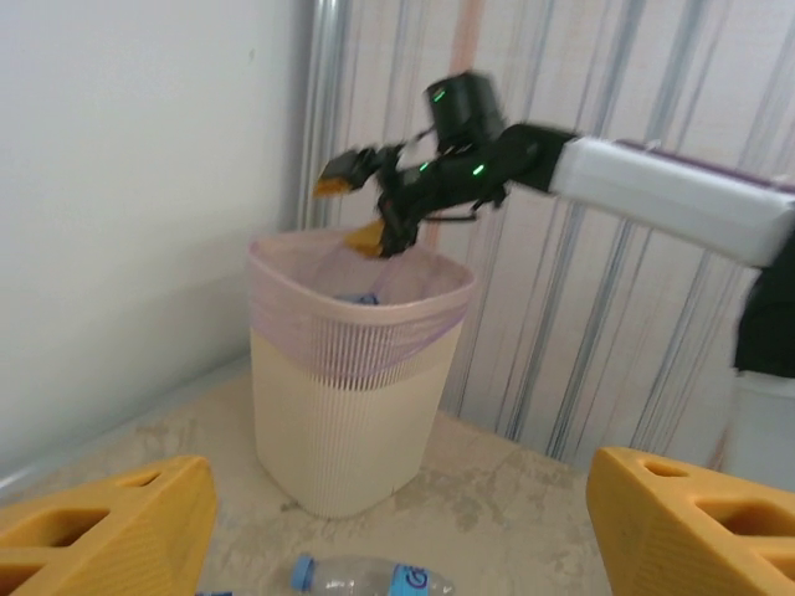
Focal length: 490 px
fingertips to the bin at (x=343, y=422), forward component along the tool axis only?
~13 inches
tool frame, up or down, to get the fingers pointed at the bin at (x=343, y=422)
down
